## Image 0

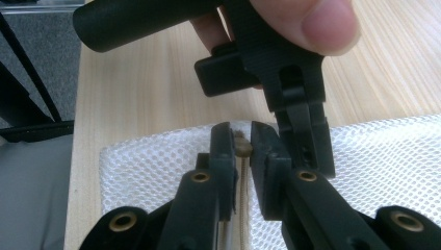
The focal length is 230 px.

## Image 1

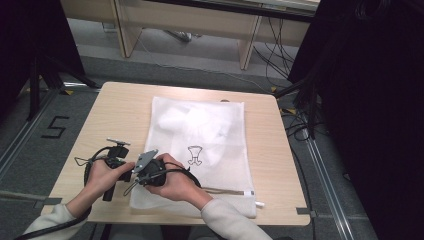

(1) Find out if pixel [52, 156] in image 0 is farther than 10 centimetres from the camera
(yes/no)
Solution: Yes
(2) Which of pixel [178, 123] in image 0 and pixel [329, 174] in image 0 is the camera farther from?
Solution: The farther one is pixel [178, 123] in image 0.
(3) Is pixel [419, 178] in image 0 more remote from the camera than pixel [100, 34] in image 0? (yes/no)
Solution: Yes
